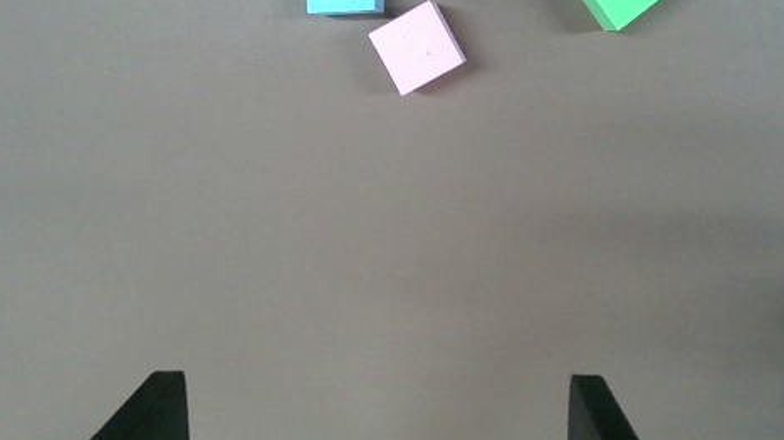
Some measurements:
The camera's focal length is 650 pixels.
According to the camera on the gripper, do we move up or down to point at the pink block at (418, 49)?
up
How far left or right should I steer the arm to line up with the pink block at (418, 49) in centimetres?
right 1.0
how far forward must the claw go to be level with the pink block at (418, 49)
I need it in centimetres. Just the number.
40.4
